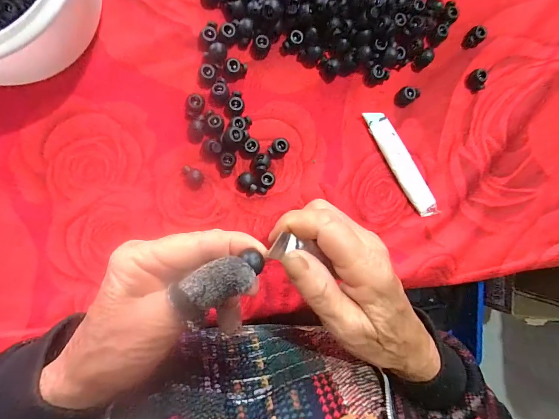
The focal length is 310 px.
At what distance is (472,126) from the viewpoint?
0.988 feet

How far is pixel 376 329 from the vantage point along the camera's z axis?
17.4 cm

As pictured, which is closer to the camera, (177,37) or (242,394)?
(242,394)

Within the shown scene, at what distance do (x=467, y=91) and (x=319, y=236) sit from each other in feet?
0.79

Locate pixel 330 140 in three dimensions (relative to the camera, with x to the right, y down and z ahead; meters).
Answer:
(0.048, -0.065, 0.289)

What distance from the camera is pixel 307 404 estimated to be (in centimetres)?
18.7

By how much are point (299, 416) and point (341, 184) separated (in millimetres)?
184

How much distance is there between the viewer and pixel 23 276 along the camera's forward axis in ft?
0.81

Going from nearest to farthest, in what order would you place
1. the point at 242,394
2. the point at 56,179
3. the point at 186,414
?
the point at 186,414
the point at 242,394
the point at 56,179

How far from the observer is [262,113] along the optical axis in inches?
10.85

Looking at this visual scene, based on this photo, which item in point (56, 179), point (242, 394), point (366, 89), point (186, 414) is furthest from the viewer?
point (366, 89)

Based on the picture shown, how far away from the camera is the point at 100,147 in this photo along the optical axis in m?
0.26

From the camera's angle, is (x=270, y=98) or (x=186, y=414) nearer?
(x=186, y=414)

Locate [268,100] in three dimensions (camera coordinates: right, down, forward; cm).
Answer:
(-1.0, -9.8, 27.7)

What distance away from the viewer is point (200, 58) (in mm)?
262

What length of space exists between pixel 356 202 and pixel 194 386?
0.20 metres

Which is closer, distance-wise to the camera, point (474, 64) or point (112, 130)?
point (112, 130)

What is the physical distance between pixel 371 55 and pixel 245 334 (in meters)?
0.27

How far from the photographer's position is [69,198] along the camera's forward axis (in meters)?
0.25

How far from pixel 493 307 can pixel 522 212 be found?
389 mm

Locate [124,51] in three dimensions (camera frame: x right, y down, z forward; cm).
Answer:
(-12.7, -12.9, 25.2)

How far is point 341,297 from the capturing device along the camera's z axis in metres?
0.18

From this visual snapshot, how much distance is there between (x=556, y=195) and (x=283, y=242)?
31.7cm
